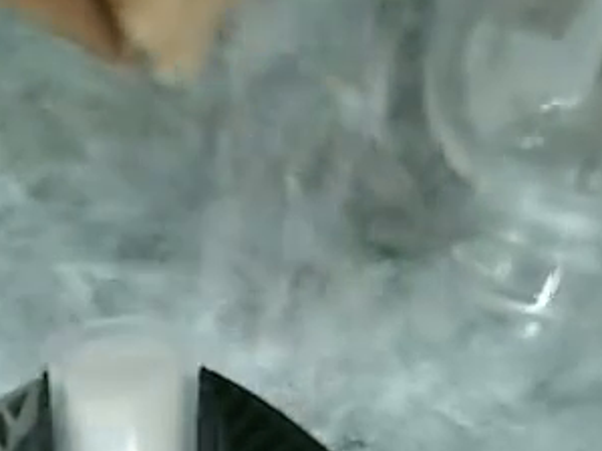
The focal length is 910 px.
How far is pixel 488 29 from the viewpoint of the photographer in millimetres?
134

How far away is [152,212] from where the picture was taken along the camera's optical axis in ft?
0.524

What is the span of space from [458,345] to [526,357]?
0.013 metres

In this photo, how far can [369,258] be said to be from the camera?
0.152 meters

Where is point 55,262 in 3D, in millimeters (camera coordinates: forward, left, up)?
(160, 44, -6)

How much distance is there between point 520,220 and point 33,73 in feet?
0.266

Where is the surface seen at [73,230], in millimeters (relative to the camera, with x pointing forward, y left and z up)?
(158, 40, -1)

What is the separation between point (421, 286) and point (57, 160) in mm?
65

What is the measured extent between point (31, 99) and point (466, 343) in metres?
0.084

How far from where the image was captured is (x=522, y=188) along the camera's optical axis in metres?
0.146

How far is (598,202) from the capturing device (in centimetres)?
15.0

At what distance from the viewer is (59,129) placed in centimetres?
15.0

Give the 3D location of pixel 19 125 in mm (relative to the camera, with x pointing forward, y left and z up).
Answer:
(149, 47, 17)

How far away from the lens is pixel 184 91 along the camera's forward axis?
15.2 centimetres

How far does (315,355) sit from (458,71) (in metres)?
0.055

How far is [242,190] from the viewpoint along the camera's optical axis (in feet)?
0.525

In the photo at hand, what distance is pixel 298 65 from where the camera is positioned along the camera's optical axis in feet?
0.469

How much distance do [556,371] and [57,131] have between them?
96mm
